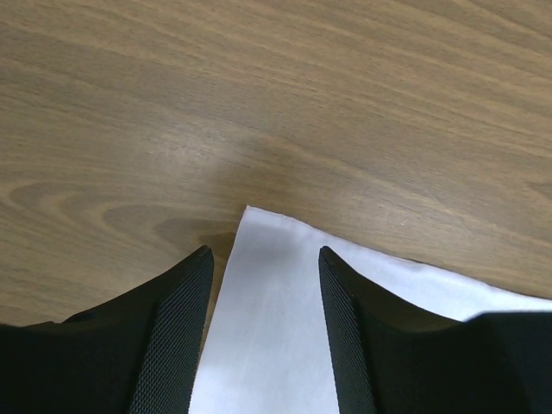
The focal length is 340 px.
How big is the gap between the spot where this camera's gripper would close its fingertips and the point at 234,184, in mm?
43

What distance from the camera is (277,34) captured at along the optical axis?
6.58 inches

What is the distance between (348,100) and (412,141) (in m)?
0.041

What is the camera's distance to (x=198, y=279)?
11.8 cm

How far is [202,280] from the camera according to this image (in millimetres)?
124

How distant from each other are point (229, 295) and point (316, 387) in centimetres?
7.3

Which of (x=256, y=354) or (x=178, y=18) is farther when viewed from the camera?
(x=256, y=354)

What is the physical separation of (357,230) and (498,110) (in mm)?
101

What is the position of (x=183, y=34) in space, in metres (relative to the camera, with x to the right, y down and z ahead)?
(-0.046, -0.086, 0.163)

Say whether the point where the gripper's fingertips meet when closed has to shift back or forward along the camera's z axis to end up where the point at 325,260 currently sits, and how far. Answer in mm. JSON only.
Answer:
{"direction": "back", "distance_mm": 25}

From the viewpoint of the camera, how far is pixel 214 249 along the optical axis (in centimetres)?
17.5

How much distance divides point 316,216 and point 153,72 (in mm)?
108

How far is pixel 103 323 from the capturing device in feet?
0.216

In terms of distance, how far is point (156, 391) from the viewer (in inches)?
3.12

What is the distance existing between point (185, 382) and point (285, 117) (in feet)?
0.412

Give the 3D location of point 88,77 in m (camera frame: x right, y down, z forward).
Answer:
(-0.092, -0.065, 0.161)

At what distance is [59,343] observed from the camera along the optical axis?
46mm

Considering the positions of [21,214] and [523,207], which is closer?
[21,214]

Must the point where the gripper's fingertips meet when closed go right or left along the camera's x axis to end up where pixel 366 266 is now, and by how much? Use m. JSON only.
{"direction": "right", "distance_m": 0.054}

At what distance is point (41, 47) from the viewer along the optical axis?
158mm

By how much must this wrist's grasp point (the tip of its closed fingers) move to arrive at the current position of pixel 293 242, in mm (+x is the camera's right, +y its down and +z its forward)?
(14, -2, 29)

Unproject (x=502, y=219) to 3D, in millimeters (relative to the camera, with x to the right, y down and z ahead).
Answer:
(126, 5, 188)

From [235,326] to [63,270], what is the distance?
3.65 inches

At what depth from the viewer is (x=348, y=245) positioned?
0.180 metres
